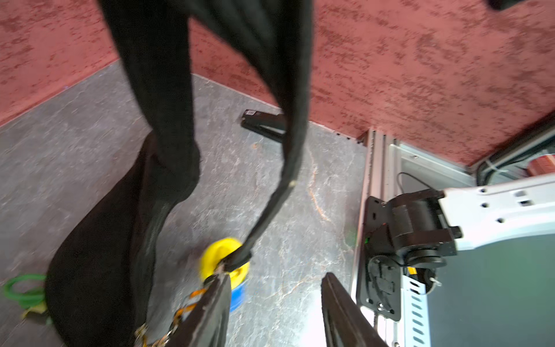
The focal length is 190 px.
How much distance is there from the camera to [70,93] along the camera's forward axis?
0.442m

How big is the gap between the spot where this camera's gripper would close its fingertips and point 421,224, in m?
0.241

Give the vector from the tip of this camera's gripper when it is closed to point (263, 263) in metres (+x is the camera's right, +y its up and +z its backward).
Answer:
(-0.020, -0.092, -0.229)

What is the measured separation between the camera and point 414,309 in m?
0.323

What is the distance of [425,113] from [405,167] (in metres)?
0.129

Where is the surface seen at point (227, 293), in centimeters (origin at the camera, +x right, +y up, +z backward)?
(-2.2, -5.2, -9.0)

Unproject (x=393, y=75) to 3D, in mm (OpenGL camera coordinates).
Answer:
(265, 201, -436)

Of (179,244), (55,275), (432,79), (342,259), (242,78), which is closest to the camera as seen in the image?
(55,275)

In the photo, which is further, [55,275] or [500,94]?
[500,94]

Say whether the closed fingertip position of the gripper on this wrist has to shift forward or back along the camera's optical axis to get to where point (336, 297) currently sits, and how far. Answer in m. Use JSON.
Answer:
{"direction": "back", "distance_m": 0.021}

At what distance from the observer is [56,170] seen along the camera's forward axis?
34.8 centimetres

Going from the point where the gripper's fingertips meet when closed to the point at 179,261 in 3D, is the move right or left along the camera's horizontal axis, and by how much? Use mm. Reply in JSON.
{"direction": "left", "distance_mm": 150}

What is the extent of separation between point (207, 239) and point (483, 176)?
669 millimetres

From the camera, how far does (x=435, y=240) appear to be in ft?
0.753

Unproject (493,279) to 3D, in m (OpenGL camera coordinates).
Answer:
(0.419, -0.193, -0.373)

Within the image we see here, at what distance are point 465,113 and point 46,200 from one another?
2.729 feet

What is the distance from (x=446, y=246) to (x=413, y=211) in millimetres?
48

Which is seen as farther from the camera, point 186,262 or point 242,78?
point 242,78

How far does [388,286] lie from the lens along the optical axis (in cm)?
32.4

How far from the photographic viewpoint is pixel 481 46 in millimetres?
354

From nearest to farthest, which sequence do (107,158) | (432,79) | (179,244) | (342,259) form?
(179,244), (342,259), (107,158), (432,79)

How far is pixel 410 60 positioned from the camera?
405mm

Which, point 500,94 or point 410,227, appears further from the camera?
point 500,94

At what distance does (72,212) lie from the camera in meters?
0.317

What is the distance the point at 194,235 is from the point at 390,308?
338mm

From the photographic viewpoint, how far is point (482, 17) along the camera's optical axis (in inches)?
12.92

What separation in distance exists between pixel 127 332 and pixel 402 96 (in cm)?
62.6
